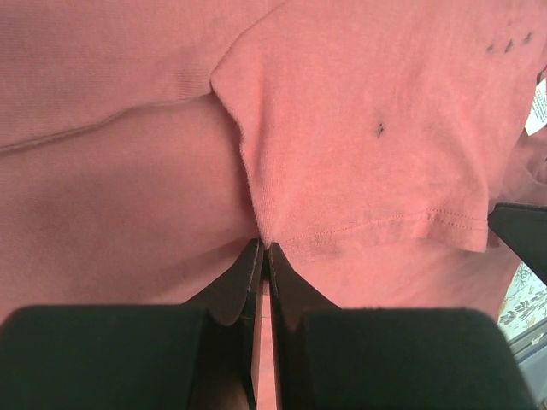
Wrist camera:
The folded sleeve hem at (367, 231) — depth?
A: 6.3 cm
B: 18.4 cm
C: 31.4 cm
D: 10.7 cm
B
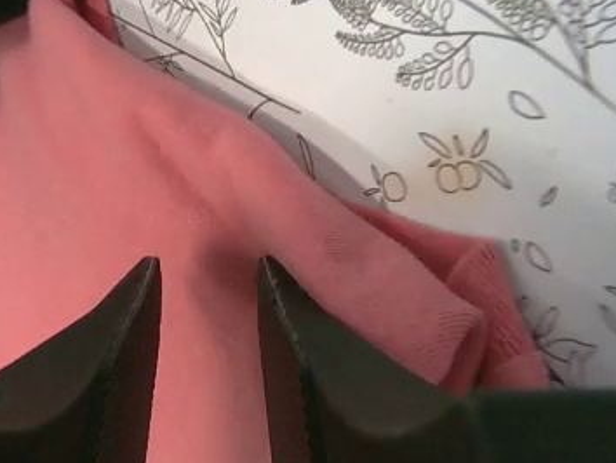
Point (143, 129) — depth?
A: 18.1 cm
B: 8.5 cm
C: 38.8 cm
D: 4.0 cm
A
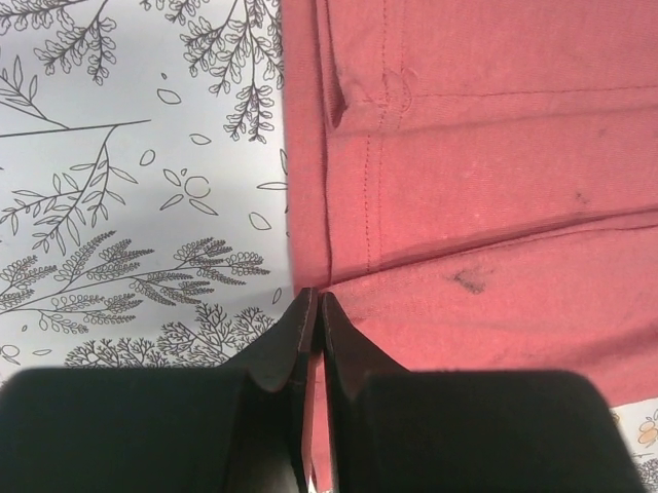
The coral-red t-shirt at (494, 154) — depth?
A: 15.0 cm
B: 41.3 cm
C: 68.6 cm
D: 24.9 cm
A
